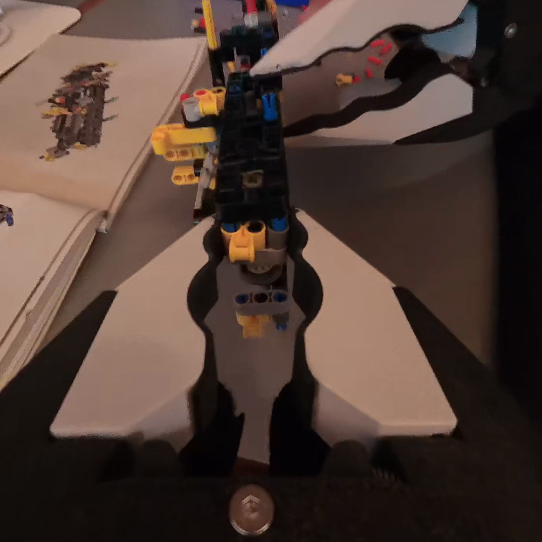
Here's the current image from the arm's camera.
Can you tell if pixel (298, 204) is more than 10 centimeters away from the camera?
Answer: yep
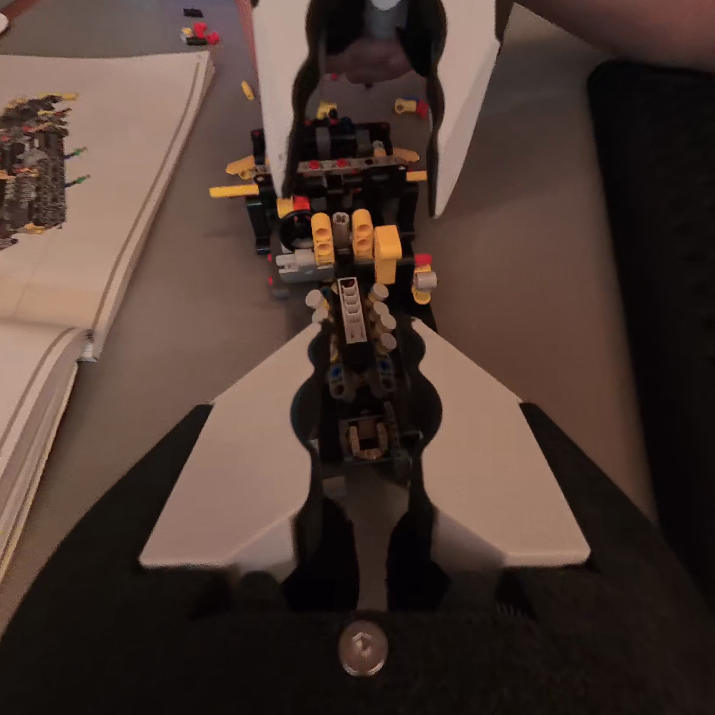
Can you tell if pixel (5, 386) is more than 40 centimeters away from the camera?
Answer: nope
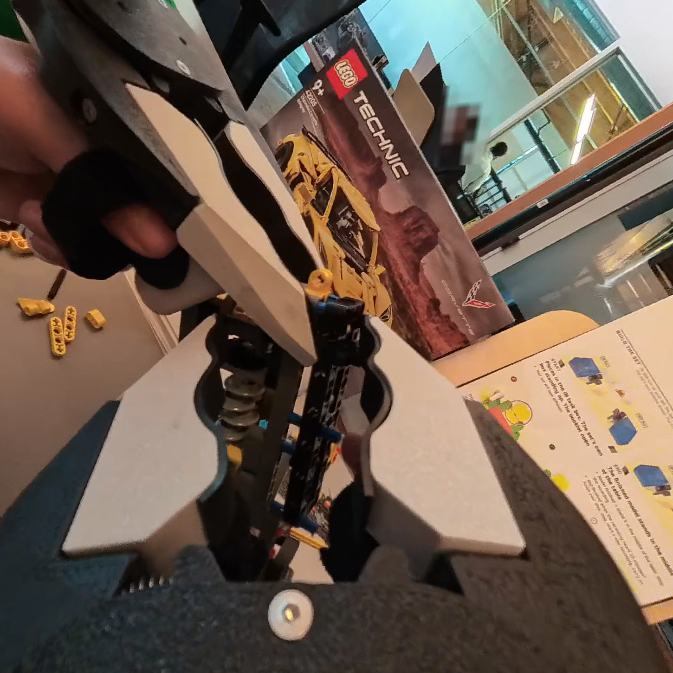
Can you tell if pixel (560, 397) is more than 20 centimeters away from the camera?
Answer: yep
